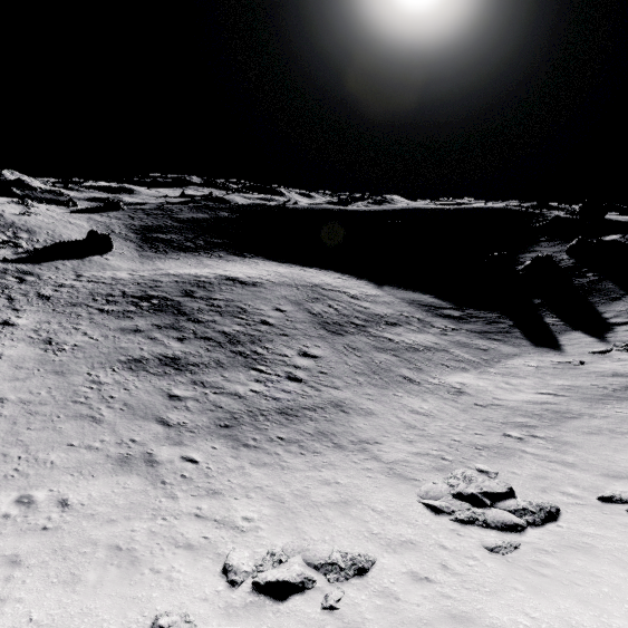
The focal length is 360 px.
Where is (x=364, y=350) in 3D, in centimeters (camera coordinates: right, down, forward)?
(335, 245, 2410)

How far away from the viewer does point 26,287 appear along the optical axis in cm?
3029

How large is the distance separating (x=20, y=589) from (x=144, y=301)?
78.5ft

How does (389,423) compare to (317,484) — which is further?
(389,423)

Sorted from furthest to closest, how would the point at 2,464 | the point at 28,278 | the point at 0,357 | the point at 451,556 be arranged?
the point at 28,278, the point at 0,357, the point at 2,464, the point at 451,556

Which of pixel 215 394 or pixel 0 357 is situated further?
pixel 0 357

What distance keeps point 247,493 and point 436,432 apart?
8.68 meters

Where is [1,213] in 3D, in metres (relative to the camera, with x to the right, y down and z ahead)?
(-40.01, -12.87, 44.78)

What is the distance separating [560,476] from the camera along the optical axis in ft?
40.1

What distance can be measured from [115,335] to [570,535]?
2408 cm

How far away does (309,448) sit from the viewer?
563 inches

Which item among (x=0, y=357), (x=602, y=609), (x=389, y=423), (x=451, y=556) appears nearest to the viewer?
(x=602, y=609)

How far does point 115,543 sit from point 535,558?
33.3ft

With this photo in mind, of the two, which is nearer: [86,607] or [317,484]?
[86,607]

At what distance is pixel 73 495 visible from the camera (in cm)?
1069

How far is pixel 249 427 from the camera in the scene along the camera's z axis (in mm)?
15344

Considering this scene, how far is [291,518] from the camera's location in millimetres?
10298

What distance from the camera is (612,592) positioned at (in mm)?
7445

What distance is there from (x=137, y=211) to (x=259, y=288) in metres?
47.4

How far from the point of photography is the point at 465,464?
1324cm

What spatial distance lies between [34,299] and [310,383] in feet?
77.9

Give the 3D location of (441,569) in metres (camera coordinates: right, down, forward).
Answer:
(2.96, 5.95, 8.60)

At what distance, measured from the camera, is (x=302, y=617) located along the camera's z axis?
7302mm
